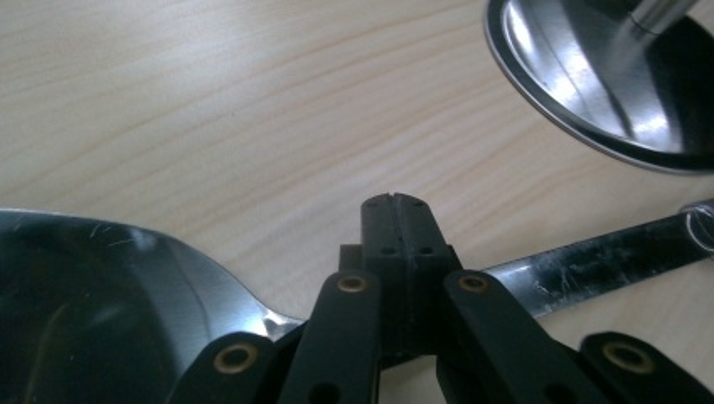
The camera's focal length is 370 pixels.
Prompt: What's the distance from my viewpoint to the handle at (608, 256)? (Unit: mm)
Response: It's about 100 mm away.

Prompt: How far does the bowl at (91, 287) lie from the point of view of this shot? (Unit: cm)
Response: The camera is 8.3 cm from the bowl at (91, 287).

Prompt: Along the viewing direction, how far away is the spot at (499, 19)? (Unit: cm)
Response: The camera is 18.6 cm from the spot at (499, 19).

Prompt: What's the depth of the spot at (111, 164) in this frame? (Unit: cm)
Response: Depth: 11.7 cm.

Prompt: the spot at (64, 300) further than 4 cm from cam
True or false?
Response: True.

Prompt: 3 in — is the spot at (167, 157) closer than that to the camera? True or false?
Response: False.

